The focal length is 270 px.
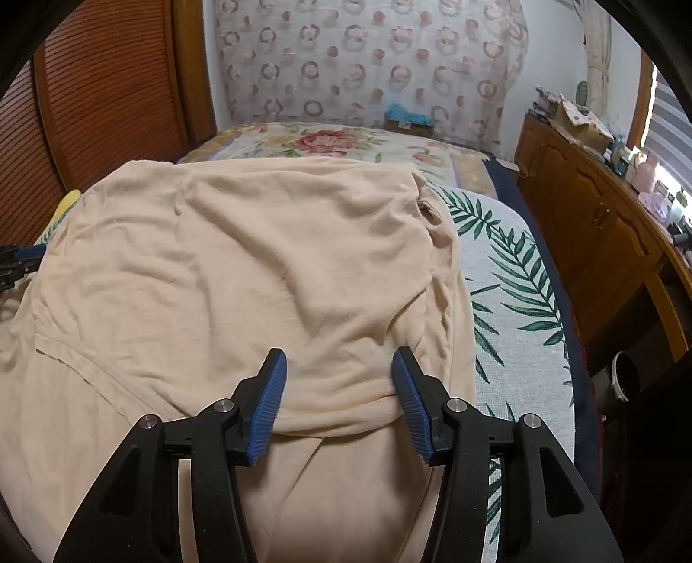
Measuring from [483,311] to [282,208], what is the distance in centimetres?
14.8

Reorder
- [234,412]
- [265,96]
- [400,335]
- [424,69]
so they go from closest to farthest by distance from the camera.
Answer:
[234,412] → [400,335] → [424,69] → [265,96]

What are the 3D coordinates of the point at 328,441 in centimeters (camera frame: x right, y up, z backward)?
(-0.4, -6.4, -9.7)

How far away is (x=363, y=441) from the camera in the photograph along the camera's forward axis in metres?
0.097

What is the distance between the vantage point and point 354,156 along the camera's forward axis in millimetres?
906

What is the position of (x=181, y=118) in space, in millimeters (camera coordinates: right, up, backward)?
(-755, 809, -937)

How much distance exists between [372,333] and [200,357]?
0.086m

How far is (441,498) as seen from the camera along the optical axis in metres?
0.046

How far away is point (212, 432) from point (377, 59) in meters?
1.963

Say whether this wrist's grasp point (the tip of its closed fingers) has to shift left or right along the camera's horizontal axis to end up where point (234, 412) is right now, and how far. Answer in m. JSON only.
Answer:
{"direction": "left", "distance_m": 0.033}

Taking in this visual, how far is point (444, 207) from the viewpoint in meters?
0.176

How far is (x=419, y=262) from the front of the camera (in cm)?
14.0

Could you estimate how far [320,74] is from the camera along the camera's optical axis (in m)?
1.407

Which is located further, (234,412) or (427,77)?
(427,77)

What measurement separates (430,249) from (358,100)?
6.082 ft

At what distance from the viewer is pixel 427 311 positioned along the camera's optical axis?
0.133 m

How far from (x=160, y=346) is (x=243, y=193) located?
0.424ft

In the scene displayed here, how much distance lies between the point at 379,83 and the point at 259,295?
6.137 feet

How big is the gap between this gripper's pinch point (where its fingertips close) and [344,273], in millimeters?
44

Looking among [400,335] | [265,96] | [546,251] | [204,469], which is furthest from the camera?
[265,96]

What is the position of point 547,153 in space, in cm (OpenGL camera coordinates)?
(121.6, 76.9, -104.4)

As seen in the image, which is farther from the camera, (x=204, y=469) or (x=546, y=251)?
(x=546, y=251)

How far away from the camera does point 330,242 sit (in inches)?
6.14

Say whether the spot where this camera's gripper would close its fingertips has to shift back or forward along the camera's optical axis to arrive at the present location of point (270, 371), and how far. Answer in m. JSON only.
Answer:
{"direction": "back", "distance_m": 0.032}

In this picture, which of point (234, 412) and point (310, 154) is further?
point (310, 154)

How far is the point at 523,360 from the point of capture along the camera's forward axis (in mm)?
119

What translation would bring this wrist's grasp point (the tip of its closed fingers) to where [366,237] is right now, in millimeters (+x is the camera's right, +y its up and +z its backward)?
(16, 65, -26)
